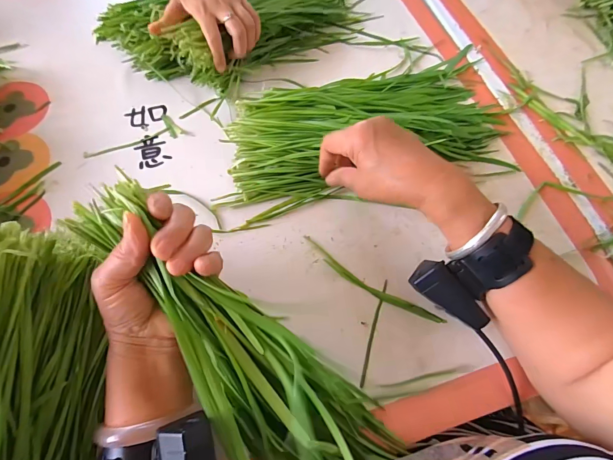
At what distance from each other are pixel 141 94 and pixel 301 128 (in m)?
0.237

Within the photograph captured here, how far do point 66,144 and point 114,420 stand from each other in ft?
1.105

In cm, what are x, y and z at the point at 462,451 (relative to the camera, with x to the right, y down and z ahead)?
(12.0, 17.1, 25.9)

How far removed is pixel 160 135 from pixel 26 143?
161mm

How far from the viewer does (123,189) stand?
0.761ft

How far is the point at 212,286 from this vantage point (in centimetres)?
24.8

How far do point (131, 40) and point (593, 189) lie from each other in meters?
0.618

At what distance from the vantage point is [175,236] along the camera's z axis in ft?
0.767

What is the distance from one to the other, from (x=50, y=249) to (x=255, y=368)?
18.0cm

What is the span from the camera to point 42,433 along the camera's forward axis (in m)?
0.234

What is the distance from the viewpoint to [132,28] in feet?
1.454

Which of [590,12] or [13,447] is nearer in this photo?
[13,447]

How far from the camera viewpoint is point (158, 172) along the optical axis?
1.313ft

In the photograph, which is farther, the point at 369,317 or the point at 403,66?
the point at 403,66

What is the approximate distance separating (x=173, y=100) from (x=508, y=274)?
17.18 inches

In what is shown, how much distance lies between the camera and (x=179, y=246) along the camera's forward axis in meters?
0.235

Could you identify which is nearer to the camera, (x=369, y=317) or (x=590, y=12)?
(x=369, y=317)

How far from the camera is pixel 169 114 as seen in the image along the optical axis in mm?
439

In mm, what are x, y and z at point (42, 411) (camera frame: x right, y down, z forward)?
(-188, 129, 238)

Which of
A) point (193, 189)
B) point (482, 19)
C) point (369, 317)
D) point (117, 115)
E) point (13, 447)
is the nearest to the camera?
point (13, 447)

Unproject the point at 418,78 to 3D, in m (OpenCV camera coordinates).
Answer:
(0.156, -0.211, 0.468)

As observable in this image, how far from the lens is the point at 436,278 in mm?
292

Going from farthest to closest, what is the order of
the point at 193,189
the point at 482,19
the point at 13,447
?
the point at 482,19
the point at 193,189
the point at 13,447
